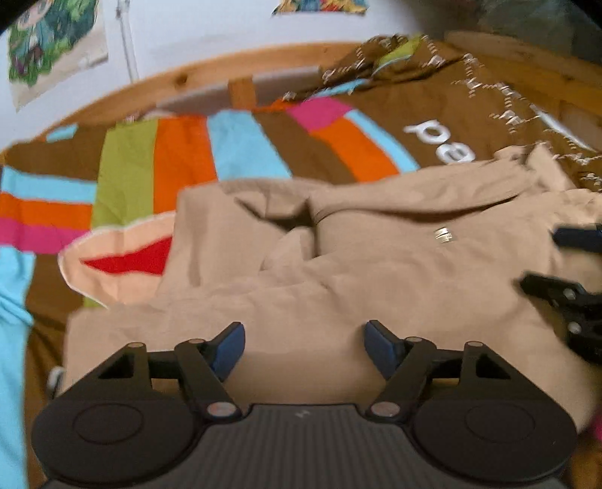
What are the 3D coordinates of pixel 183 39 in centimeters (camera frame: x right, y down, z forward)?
(-24.3, -44.6, 38.8)

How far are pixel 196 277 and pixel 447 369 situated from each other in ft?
0.624

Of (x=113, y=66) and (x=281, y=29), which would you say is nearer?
(x=113, y=66)

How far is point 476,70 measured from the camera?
1.177 feet

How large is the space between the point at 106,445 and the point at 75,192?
13.55 inches

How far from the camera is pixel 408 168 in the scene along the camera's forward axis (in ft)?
1.071

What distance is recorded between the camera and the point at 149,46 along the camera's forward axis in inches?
14.50

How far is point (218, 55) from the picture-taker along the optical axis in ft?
1.435

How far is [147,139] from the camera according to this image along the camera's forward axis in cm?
33.6

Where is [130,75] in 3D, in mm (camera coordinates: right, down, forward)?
(-352, -377, 389)

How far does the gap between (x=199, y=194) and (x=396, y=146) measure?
0.262 metres

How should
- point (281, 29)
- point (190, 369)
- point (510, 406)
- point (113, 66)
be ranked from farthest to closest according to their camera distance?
point (281, 29), point (113, 66), point (190, 369), point (510, 406)

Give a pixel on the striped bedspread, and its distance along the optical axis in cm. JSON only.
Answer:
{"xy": [181, 158], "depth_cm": 35.3}

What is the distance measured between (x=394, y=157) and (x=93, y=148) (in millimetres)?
417

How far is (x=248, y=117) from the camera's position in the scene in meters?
0.434

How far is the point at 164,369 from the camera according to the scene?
83 mm

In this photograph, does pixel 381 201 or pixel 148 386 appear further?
pixel 381 201

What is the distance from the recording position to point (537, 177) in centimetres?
25.2

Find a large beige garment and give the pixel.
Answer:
(376, 271)
